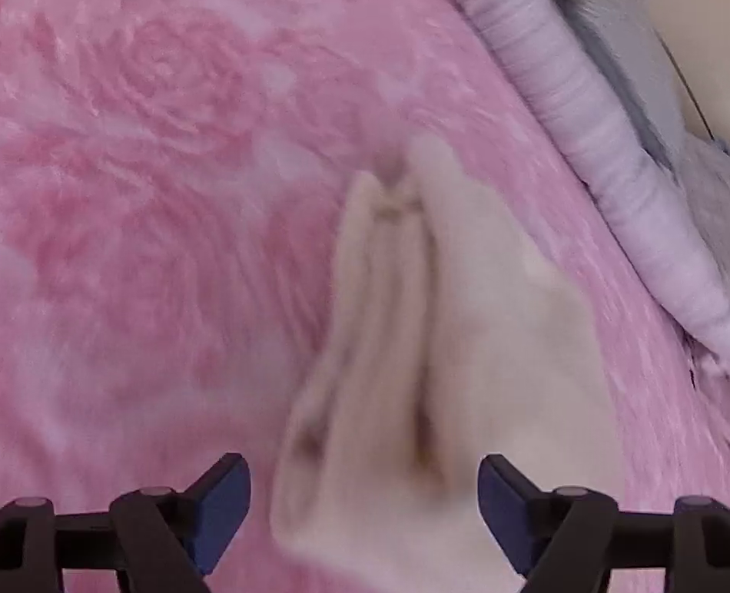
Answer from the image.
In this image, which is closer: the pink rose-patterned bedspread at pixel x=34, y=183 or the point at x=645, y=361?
The pink rose-patterned bedspread at pixel x=34, y=183 is nearer.
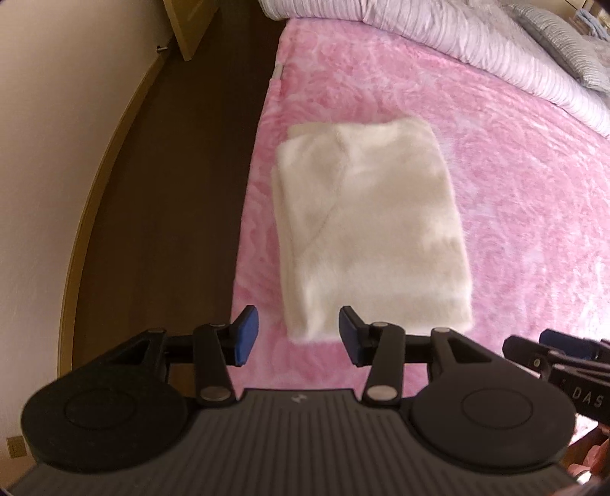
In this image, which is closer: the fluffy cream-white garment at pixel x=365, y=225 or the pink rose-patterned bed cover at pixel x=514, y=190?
The fluffy cream-white garment is nearer.
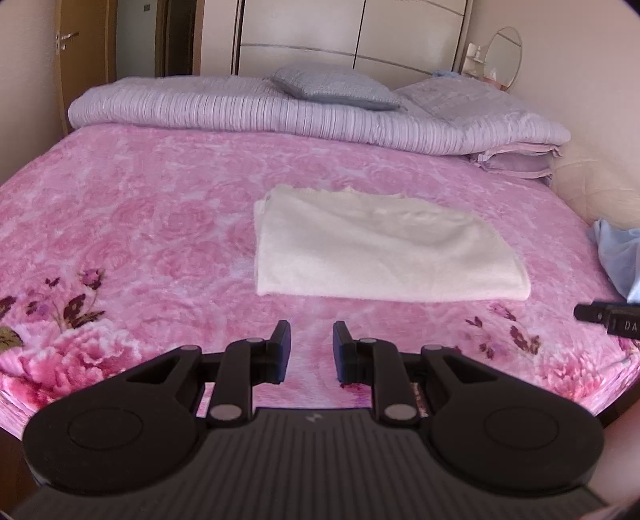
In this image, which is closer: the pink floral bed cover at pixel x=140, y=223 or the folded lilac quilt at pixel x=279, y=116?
The pink floral bed cover is nearer.
